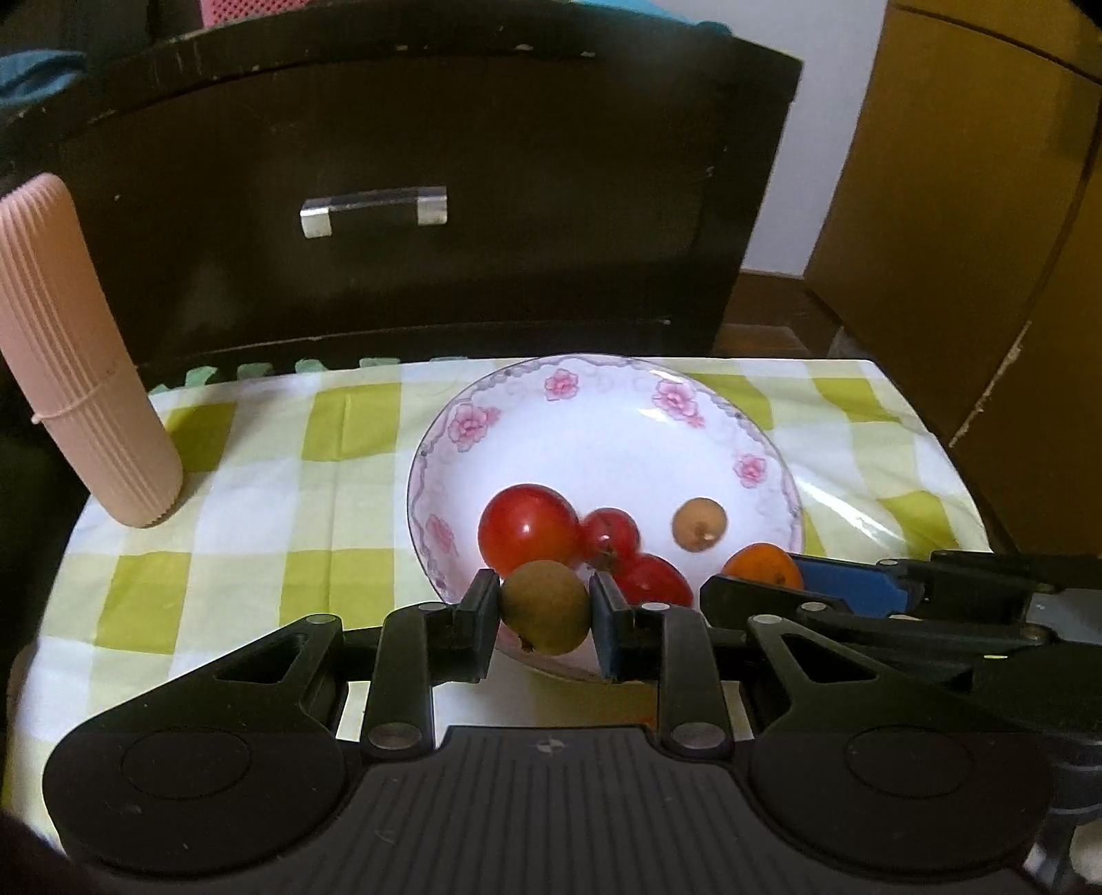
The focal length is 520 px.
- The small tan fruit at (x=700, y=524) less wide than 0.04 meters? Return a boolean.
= true
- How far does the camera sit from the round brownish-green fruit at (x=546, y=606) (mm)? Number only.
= 140
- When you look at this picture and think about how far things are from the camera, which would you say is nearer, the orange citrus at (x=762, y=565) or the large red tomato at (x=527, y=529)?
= orange citrus
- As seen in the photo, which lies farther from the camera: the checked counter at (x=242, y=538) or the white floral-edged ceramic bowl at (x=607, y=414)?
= white floral-edged ceramic bowl
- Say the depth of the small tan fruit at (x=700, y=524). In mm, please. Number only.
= 229
